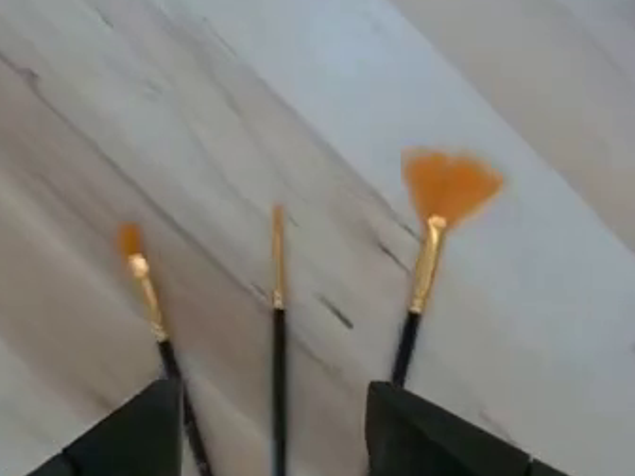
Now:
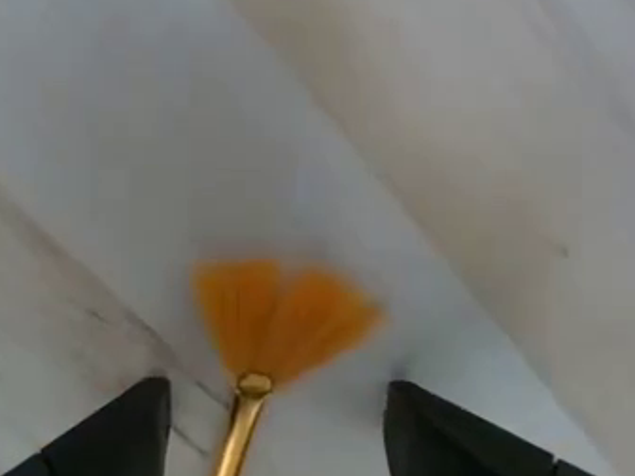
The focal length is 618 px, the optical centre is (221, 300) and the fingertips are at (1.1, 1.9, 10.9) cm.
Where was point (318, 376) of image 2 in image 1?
[472, 221]
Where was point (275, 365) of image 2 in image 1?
[448, 213]
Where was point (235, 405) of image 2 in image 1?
[424, 237]
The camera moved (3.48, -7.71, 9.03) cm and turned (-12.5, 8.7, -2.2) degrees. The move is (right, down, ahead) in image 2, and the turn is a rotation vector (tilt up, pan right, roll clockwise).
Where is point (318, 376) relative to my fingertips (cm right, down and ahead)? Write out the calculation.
Match in image 1: (472, 221)
Lens distortion: small
Without the rotation = (472, 221) rotated by (12.5, -8.7, 2.2) degrees = (383, 93)
Disparity in y = 93 - 376 = -283 px
Pixels from centre = 93 - 300 = -207 px
Depth = (focal length · move down - pixels from centre · move ahead) / disparity = (618 · (-7.71) - (-207) · 9.03) / (-283) = (-4764.78 - (-1869.21)) / (-283) = -2895.57 / (-283) = 10.2 cm
Right of the camera = (x - centre x) · depth / focal length = (318 - 221) · 10.2 / 618 = 1.6 cm
Down from the camera = (y - centre y) · depth / focal length = (376 - 300) · 10.2 / 618 = 1.3 cm
Offset = (right, down, depth) - fingertips = (1.6, 1.3, 10.2) - (1.1, 1.9, 10.9) = (0.5, -0.6, -0.7) cm
Between the fingers? yes
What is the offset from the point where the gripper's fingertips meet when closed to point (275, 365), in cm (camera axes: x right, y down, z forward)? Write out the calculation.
Match in image 1: (448, 213)
Lens distortion: small
Without the rotation = (448, 213) rotated by (12.5, -8.7, 2.2) degrees = (361, 83)
Disparity in y = 83 - 365 = -282 px
Pixels from centre = 83 - 300 = -217 px
Depth = (focal length · move down - pixels from centre · move ahead) / disparity = (618 · (-7.71) - (-217) · 9.03) / (-282) = (-4764.78 - (-1959.51)) / (-282) = -2805.27 / (-282) = 9.9 cm
Right of the camera = (x - centre x) · depth / focal length = (275 - 221) · 9.9 / 618 = 0.9 cm
Down from the camera = (y - centre y) · depth / focal length = (365 - 300) · 9.9 / 618 = 1.0 cm
Offset = (right, down, depth) - fingertips = (0.9, 1.0, 9.9) - (1.1, 1.9, 10.9) = (-0.2, -0.9, -1.0) cm
Between the fingers? maybe
